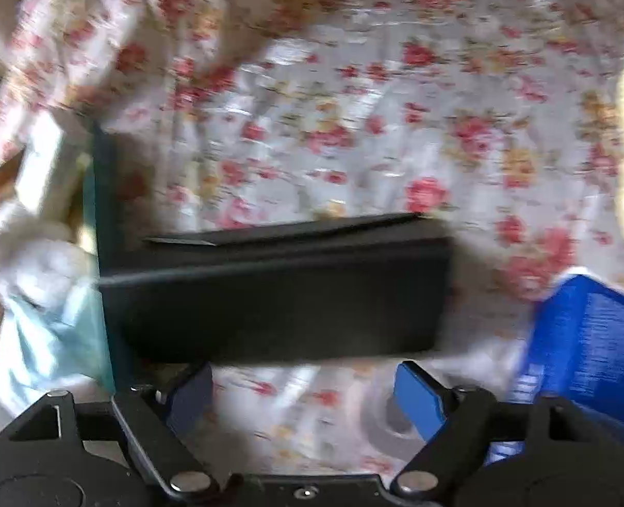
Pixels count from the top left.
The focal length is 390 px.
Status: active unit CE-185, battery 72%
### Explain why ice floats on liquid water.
Ice floats because it is less dense than liquid water.

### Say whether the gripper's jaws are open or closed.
open

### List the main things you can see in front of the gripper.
black box, blue-and-white packet, roll of tape, patterned cloth, container of items

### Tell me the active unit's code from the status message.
The active unit's code is CE-185.

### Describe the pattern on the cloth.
red, pink and yellowish flowers on white

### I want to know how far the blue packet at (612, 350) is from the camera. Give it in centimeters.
12.1 centimetres.

